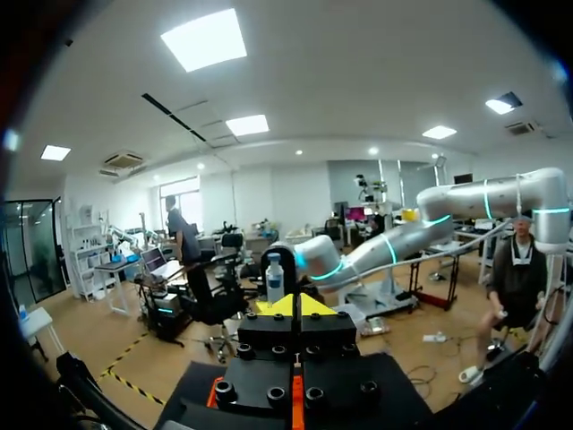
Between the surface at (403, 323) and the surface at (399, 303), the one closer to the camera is the surface at (403, 323).
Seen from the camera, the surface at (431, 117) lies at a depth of 2.22 metres.
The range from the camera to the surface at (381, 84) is 1.62 metres.
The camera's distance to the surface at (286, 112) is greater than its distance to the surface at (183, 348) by 1.04 metres.
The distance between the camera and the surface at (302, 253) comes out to 0.52 metres.
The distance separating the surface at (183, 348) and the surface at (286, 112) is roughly 3.21 metres.
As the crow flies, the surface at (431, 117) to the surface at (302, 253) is 3.41 metres.
